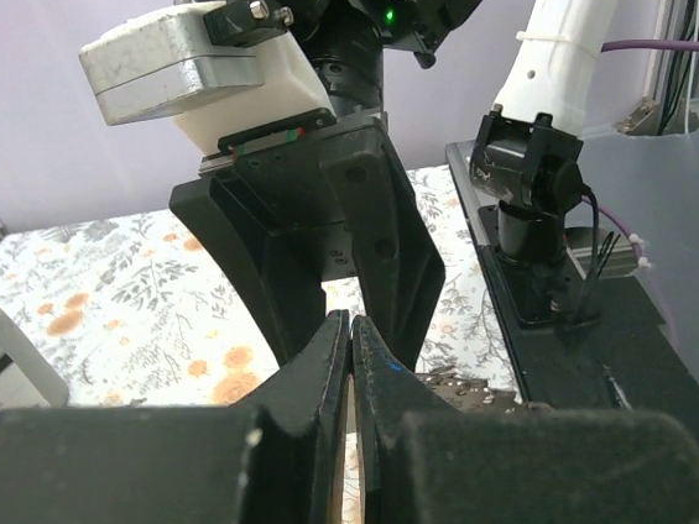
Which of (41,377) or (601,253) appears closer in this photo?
(41,377)

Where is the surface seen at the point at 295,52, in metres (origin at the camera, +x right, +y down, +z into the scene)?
(-0.019, -0.072, 0.167)

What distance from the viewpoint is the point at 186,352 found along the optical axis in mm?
476

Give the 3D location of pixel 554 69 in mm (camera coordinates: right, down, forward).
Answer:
(160, -150, 374)

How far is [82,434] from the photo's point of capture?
33 mm

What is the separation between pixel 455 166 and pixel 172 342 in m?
0.437

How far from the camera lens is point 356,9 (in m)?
0.229

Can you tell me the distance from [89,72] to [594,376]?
37.5cm

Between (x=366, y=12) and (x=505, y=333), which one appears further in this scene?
(x=505, y=333)

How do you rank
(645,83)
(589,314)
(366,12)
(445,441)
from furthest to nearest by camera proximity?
(645,83) → (589,314) → (366,12) → (445,441)

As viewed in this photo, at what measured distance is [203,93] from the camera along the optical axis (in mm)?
142

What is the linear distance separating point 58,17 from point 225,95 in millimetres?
632

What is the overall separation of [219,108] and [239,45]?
0.032 m

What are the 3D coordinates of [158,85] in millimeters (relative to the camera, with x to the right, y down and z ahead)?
(-54, -50, 139)

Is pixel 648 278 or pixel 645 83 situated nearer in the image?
pixel 648 278

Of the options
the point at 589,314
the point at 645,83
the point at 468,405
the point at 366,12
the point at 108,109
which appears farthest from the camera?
the point at 645,83

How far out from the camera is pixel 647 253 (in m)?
0.464

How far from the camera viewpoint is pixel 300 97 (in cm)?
17.1

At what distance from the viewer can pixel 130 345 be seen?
0.502 m

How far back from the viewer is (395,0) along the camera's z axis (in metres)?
0.235

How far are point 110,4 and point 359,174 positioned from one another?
0.624 m

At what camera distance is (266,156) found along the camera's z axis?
0.595 ft

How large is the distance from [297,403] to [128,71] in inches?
4.43
